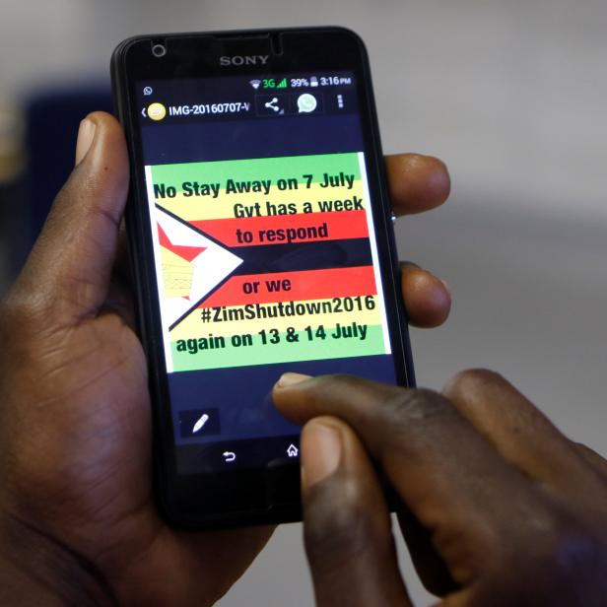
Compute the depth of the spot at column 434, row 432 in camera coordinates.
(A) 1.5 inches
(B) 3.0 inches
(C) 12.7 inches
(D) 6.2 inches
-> C
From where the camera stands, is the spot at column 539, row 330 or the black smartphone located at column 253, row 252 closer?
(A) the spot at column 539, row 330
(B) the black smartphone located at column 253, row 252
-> B
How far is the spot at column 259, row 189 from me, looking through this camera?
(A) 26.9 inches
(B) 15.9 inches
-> B
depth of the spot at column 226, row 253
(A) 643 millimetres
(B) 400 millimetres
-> B
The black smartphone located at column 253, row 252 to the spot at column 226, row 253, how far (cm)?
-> 0.8 centimetres
